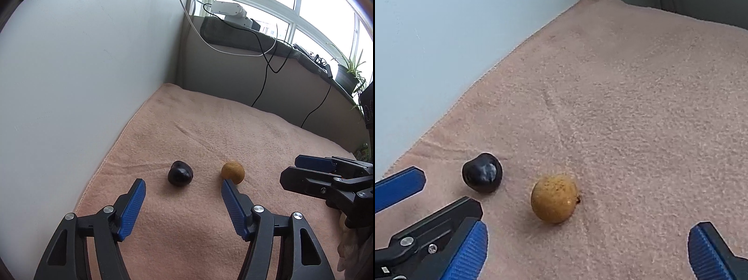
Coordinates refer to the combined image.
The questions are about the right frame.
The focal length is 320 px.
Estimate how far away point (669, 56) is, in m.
0.243
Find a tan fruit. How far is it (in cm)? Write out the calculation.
Position in the image: (553, 197)
Opposite edges: (541, 220), (568, 175)
Apparent size = √((568 − 541)² + (220 − 175)²) = 52 px
Actual size ≈ 3.0 cm
Depth = focal length × actual size / apparent size = 320 × 3.0 / 52 = 18.5 cm
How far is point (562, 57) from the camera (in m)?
0.282
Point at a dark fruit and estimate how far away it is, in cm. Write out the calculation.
Position in the image: (482, 171)
Opposite edges: (473, 158), (493, 192)
Apparent size = √((493 − 473)² + (192 − 158)²) = 39 px
Actual size ≈ 2.6 cm
Depth = focal length × actual size / apparent size = 320 × 2.6 / 39 = 21.3 cm
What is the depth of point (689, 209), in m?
0.166
